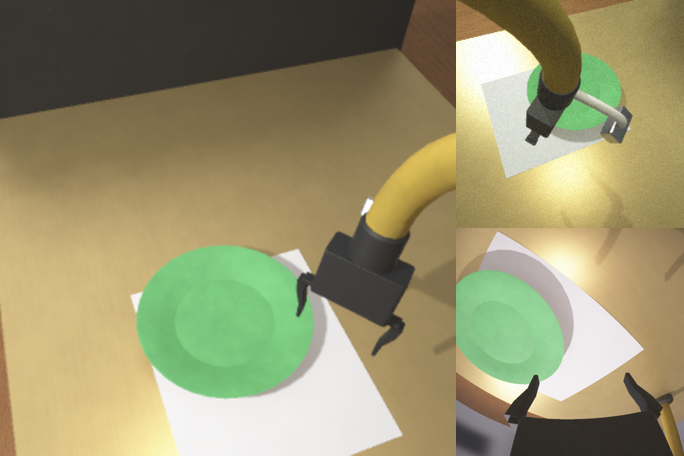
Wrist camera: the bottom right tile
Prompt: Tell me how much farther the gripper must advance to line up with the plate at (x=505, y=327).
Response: Looking down the gripper's axis, the fingertips are behind the plate at (x=505, y=327) by 8.8 cm.

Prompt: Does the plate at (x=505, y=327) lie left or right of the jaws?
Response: Relative to the gripper, the plate at (x=505, y=327) is on the left.

